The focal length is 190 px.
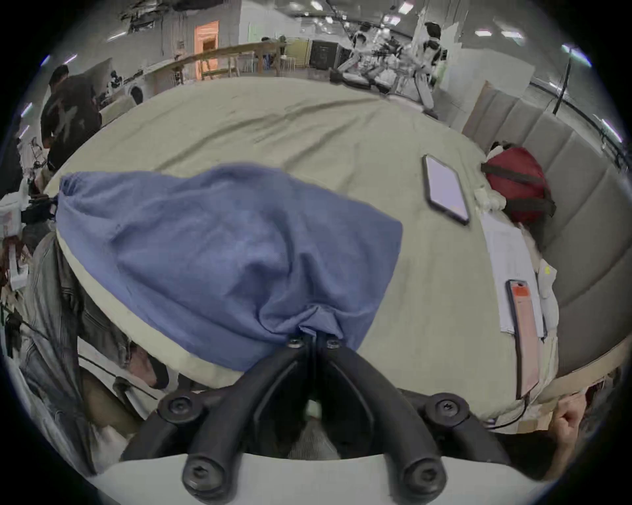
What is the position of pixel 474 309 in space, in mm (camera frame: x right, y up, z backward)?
(168, -60, -146)

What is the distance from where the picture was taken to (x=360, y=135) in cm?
29.6

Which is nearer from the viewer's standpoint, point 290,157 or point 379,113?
point 290,157

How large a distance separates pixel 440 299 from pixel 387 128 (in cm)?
39.0

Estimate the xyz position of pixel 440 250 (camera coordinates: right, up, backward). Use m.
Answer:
(0.140, 0.002, -0.180)

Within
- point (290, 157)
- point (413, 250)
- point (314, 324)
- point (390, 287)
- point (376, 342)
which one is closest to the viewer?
point (314, 324)

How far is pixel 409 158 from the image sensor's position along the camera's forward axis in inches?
11.05

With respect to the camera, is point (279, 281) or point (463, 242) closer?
point (279, 281)

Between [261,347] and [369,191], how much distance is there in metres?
0.195

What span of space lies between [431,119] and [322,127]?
2.267ft

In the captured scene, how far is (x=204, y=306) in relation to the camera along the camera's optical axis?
10.0 cm

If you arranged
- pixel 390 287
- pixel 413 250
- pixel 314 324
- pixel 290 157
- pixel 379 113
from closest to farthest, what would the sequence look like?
pixel 314 324
pixel 390 287
pixel 413 250
pixel 290 157
pixel 379 113

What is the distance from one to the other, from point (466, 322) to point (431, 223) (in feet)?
0.402

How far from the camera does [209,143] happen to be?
22.5 cm

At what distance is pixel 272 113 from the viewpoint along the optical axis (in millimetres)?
307

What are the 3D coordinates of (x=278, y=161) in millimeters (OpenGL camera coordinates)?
(-47, 114, -213)

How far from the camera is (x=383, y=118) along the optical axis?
39.5 centimetres

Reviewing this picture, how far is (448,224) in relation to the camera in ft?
0.677

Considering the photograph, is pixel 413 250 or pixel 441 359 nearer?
pixel 441 359

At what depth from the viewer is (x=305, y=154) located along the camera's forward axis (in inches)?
9.09

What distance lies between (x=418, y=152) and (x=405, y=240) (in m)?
0.258

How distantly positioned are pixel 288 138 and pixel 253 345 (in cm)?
27.3

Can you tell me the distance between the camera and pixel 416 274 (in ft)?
0.528
